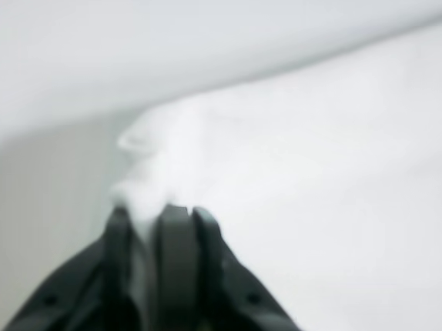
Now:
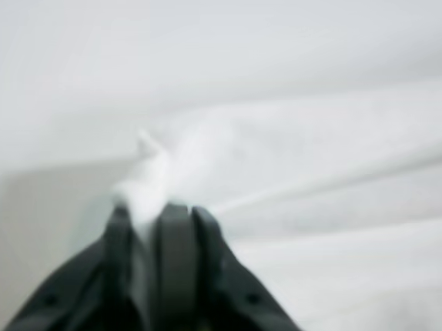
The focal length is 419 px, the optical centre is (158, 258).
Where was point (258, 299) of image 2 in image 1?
on the gripper
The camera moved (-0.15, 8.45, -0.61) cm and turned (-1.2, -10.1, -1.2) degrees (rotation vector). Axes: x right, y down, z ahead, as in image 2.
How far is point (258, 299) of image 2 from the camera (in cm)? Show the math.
Match in image 1: it moves with the camera, so can't triangulate
Depth by eye ≈ 8.7 cm
